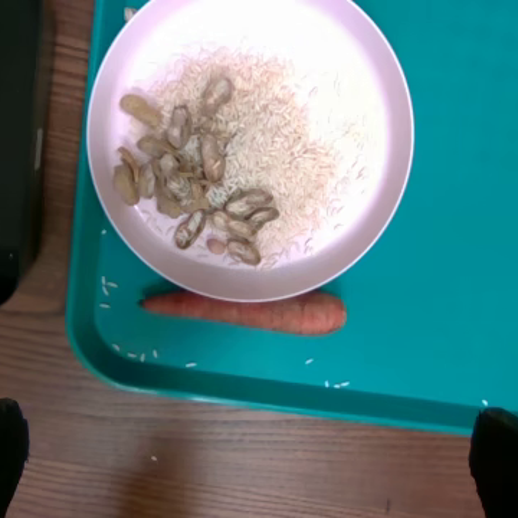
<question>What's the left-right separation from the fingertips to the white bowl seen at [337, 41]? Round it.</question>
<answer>Right by 2 in</answer>
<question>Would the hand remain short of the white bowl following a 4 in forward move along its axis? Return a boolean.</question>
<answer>True</answer>
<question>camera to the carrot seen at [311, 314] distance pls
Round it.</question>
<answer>11 in</answer>
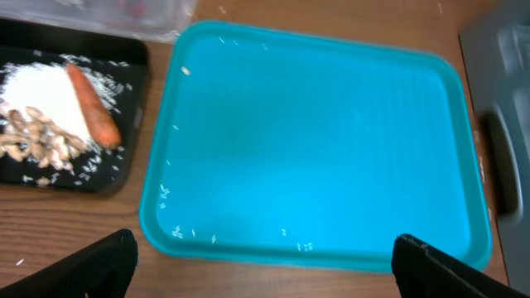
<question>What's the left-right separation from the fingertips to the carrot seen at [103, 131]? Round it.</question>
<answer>Left by 7 in</answer>
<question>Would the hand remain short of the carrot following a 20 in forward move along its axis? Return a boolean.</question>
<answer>False</answer>
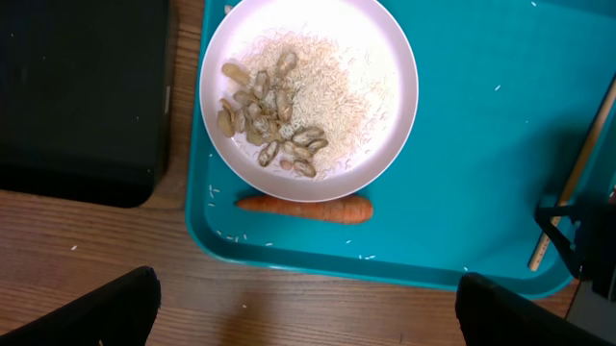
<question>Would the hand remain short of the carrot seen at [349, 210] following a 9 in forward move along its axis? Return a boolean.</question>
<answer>False</answer>
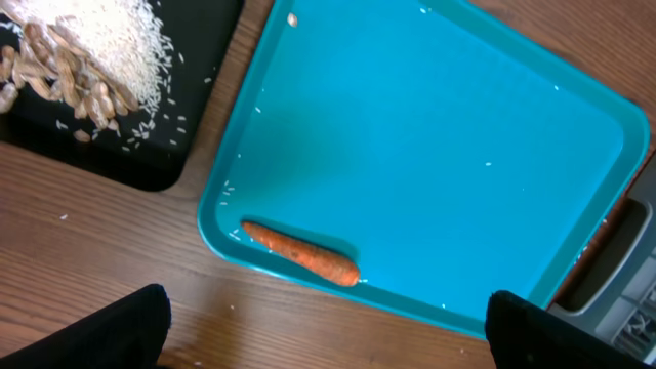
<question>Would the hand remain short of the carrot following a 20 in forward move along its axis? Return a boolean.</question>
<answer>False</answer>
